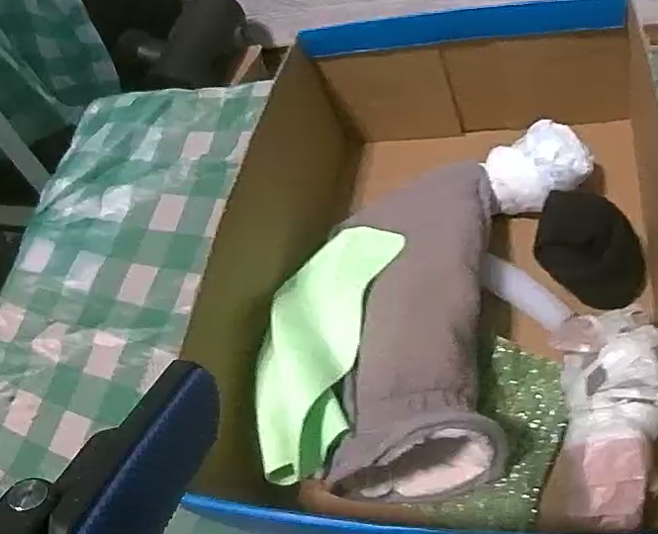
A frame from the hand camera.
Query: The surface at column 507, row 296 — depth (inches)?
Result: 13.5
Query: Find the depth of the surface at column 575, row 482. I need it in inches.
Result: 9.6
Query: The surface at column 369, row 55 and the surface at column 657, row 297: which of them is farther from the lens?
Result: surface at column 369, row 55
Query: Check if the surface at column 444, row 52 is closer to camera than the surface at column 133, row 462.
Result: No.
